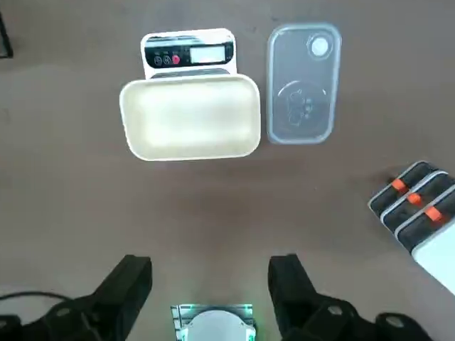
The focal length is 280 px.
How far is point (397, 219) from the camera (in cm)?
46.4
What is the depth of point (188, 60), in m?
0.433
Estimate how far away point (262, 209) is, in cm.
55.4
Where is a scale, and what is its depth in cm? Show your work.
Position in the image: (179, 53)
Edge pixels: (142, 56), (235, 50)
Span in pixels = sqrt((235 - 142)^2 + (56 - 50)^2) = 93 px
Real span: about 14.8 cm
Depth = focal length * real span / span in pixels = 280 * 14.8 / 93 = 44.6 cm
